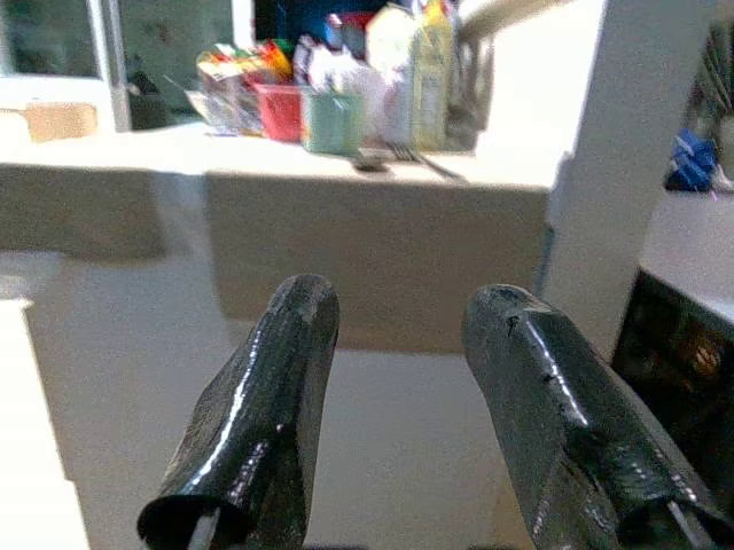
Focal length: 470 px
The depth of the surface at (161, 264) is 47.1 centimeters.
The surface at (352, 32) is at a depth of 84.3 centimeters.
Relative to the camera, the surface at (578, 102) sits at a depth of 42.6 centimeters.
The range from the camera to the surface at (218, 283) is 47.2 centimeters.
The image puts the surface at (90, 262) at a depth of 46.5 centimeters.
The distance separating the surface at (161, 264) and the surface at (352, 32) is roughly 59.5 centimeters.
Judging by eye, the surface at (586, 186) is 44.5 centimeters from the camera.
